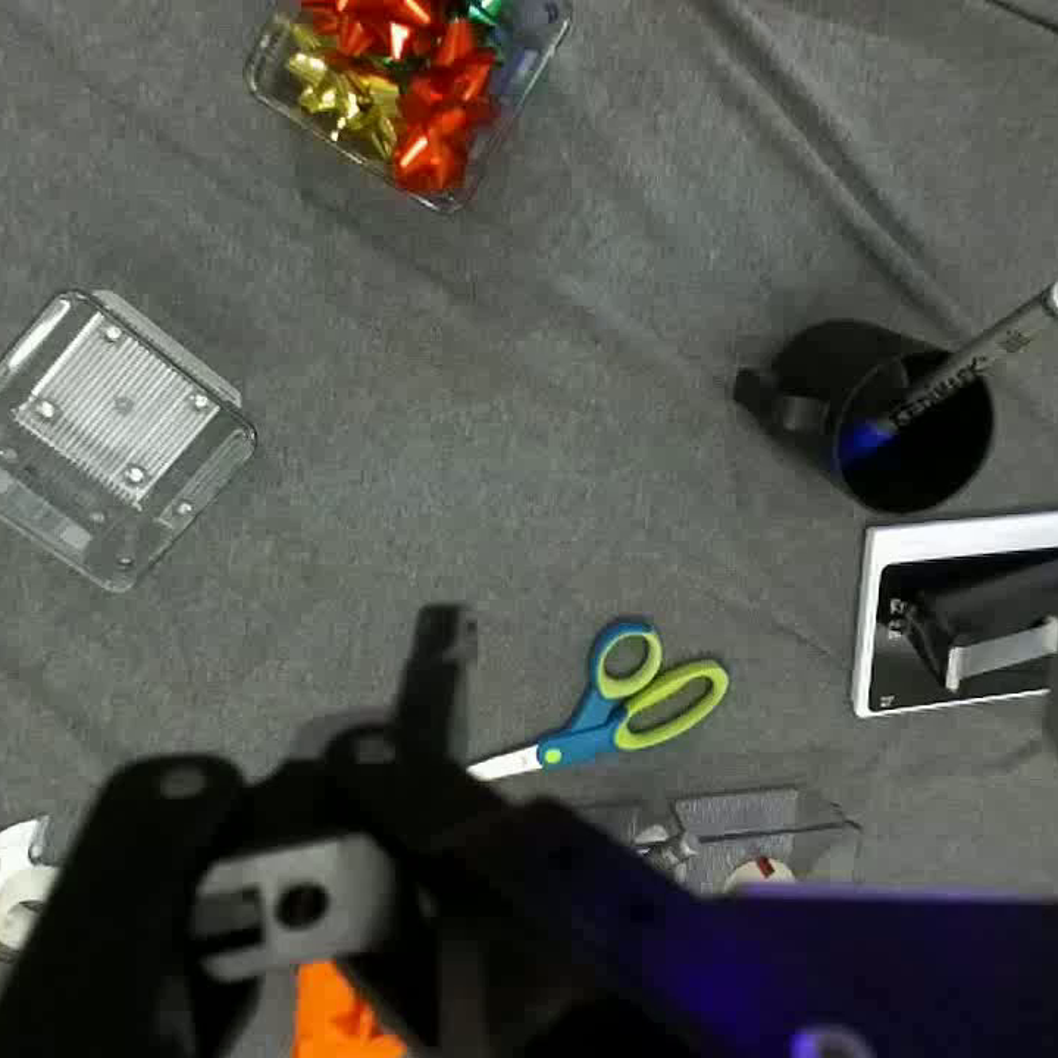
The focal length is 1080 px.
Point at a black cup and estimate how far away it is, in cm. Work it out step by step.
Position in the image: (848, 365)
Endpoints: (791, 339), (970, 480)
Span in the image = √((970 − 791)² + (480 − 339)²) = 228 px
Physical span ≈ 12.1 cm
Depth = focal length × physical span / span in the image = 1080 × 12.1 / 228 = 57.3 cm
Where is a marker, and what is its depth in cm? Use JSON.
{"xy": [1051, 306], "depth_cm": 45.8}
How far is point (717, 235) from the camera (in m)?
0.58
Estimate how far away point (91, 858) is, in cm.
9.5
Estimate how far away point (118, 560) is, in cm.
57.0
